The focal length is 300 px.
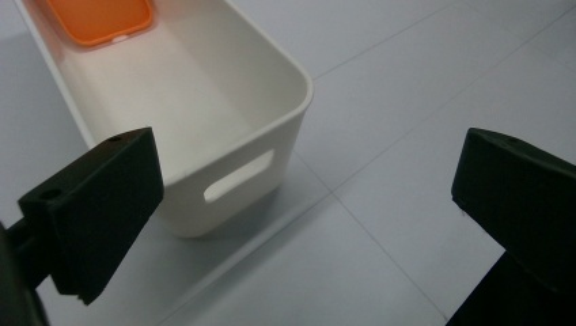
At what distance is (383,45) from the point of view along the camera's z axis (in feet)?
0.994

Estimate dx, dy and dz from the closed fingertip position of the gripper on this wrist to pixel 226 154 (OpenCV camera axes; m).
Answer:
(-0.029, 0.001, 0.009)

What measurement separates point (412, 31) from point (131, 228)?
33.9cm

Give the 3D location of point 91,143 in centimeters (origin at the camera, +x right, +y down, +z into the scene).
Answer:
(-7.5, -0.8, 11.2)

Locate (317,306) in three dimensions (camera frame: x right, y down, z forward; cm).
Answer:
(1.8, 8.7, 17.8)

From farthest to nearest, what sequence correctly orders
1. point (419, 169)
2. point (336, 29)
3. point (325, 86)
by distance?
point (336, 29) > point (325, 86) > point (419, 169)

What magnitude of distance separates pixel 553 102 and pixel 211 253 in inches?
13.56

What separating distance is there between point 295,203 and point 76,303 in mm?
142

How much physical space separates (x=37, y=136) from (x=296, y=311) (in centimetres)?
22.2

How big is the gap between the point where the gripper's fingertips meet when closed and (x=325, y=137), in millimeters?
135

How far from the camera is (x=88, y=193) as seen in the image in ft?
0.200

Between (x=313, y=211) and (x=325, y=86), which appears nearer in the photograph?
(x=313, y=211)

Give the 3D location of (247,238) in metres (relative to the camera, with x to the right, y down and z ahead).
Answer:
(-0.026, 0.049, 0.194)

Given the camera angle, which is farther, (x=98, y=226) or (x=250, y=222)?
(x=250, y=222)

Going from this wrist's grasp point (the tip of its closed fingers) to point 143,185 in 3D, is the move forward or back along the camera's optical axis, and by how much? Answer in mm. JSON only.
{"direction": "back", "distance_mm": 26}

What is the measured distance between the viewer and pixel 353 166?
0.752 feet

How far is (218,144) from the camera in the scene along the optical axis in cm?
22.6

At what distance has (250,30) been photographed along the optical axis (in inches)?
6.30

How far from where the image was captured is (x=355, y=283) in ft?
0.613

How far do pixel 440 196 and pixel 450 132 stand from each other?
0.066m

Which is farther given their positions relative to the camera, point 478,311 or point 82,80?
point 82,80

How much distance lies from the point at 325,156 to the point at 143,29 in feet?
0.690

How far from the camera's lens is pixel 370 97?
26.6cm

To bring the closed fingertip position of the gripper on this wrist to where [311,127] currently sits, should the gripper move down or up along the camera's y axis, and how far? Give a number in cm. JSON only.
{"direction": "up", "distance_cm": 2.5}

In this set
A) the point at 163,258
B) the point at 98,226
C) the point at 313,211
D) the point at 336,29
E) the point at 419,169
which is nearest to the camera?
the point at 98,226

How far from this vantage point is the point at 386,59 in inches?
11.56

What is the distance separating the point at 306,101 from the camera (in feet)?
0.439
